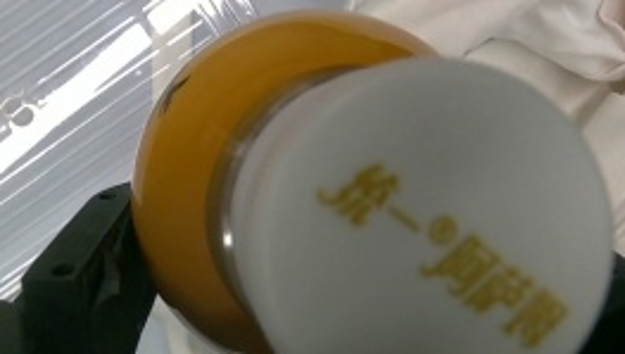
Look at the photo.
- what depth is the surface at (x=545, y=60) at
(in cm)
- 34.9 cm
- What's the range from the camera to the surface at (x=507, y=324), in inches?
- 2.0 in
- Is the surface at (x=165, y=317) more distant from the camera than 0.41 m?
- no
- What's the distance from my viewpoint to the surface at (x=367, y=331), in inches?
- 1.9 in
